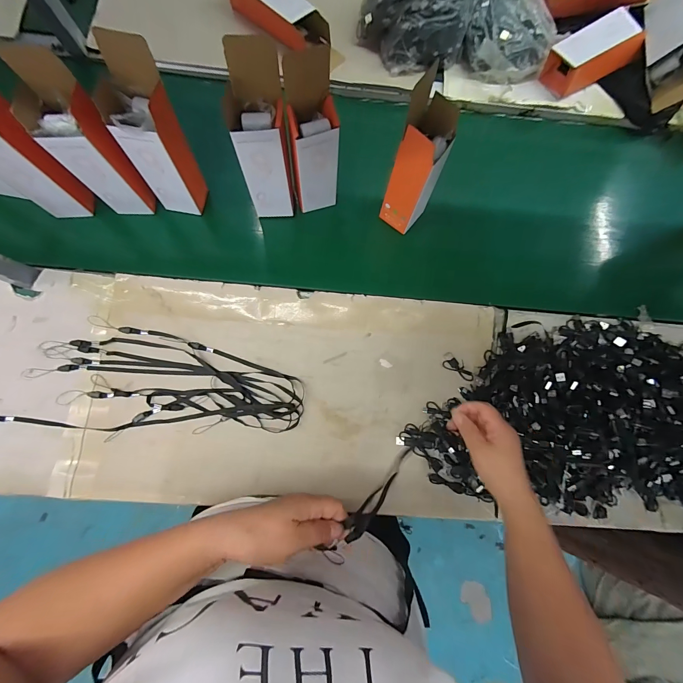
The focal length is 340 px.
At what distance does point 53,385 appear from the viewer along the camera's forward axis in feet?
1.678

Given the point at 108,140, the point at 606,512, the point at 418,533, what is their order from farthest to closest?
the point at 418,533 > the point at 606,512 > the point at 108,140

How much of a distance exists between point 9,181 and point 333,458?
2.080 feet

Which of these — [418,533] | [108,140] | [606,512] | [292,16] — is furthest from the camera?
[418,533]

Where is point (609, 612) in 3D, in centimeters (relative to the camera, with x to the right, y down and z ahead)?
(85.5, 86.3, 107.5)

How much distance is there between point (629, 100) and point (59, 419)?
45.17 inches

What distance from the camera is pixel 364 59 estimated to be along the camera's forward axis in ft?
2.126

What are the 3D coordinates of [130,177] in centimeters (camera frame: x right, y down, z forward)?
(-31.4, -24.5, 50.3)

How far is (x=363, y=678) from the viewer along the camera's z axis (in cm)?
19.5

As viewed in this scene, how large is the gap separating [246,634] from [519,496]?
303 millimetres

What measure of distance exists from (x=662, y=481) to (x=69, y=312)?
96.9cm

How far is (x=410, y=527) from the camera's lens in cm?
120.9

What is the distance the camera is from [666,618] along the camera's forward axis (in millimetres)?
991

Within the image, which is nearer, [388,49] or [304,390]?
[304,390]

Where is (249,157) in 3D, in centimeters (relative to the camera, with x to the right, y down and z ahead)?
(-12.9, -25.8, 47.2)

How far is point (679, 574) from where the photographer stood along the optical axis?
1.951 feet

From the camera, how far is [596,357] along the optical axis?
571 millimetres

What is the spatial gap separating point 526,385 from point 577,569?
3.597 ft

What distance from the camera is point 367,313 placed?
57.0 cm

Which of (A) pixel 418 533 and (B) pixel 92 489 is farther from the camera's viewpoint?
(A) pixel 418 533

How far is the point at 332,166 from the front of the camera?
518mm

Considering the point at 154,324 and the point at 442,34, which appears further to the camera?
the point at 442,34

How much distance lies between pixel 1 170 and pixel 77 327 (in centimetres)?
23.6
